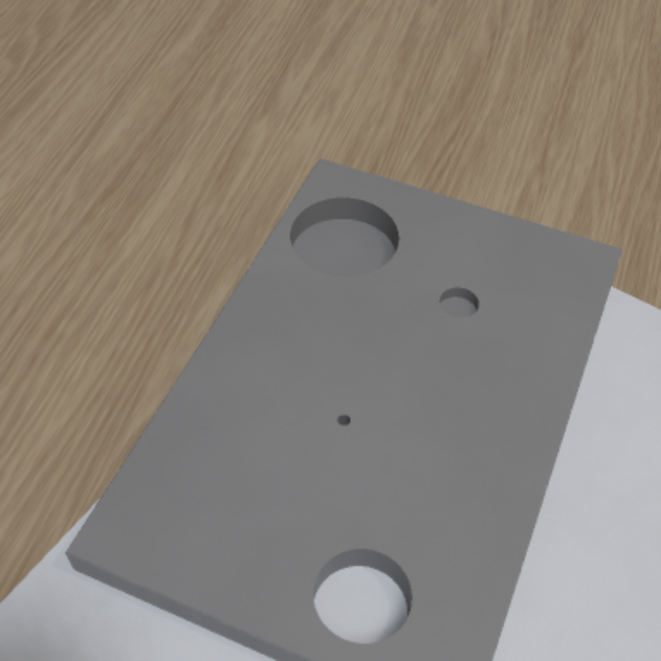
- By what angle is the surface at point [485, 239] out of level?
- 0 degrees
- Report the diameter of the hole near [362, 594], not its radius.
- 27 millimeters
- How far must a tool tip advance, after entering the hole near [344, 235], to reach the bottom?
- 11 millimeters
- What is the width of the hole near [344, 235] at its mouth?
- 40 millimeters
